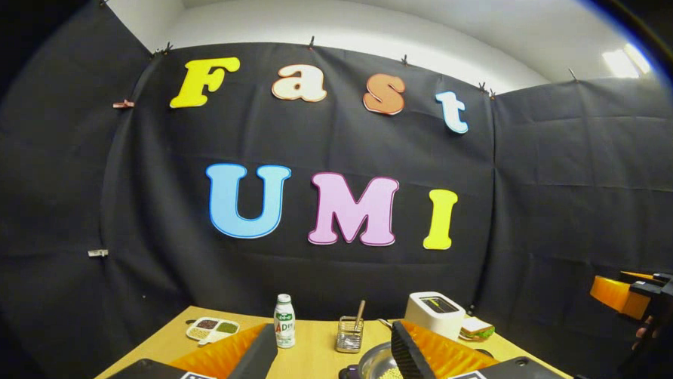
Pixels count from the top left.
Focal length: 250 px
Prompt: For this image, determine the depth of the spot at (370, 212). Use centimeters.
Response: The depth is 100.4 centimeters.

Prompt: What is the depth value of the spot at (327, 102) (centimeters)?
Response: 104.8 centimeters, roughly.

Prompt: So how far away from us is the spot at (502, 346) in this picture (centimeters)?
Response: 49.1 centimeters, roughly.

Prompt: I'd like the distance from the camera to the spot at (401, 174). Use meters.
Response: 1.066 meters, roughly.

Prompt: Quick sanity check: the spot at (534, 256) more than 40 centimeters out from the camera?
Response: Yes.

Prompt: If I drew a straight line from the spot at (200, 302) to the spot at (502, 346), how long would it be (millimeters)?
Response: Best guess: 1166 millimeters.

